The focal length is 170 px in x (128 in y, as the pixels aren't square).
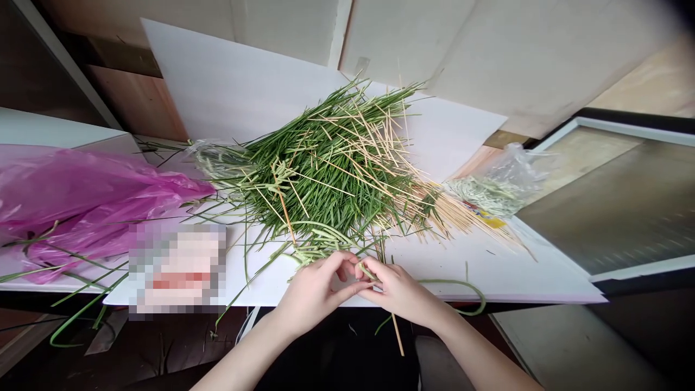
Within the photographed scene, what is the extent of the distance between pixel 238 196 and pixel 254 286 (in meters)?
0.261

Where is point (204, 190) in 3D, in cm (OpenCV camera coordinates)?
(-34.3, -2.5, 43.7)

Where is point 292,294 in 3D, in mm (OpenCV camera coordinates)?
(-59, 157, 213)

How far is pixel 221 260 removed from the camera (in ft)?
1.086

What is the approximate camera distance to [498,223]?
567mm

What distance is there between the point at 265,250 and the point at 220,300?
0.347ft

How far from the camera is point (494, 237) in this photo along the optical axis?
0.526 meters

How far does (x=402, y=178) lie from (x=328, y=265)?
1.293 feet

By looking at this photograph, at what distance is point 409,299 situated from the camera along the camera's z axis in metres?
0.218

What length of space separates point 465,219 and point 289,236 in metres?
0.564

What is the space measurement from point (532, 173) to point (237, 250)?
789 millimetres

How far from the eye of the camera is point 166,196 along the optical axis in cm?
35.0

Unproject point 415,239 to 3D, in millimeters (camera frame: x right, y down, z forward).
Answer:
(195, 141, 451)

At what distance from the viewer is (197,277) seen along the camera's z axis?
30.1cm

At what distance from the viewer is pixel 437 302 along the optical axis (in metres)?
0.224

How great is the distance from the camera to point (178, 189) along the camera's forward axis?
1.232ft

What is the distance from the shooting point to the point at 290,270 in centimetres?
30.8

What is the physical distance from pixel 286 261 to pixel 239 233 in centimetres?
12.3
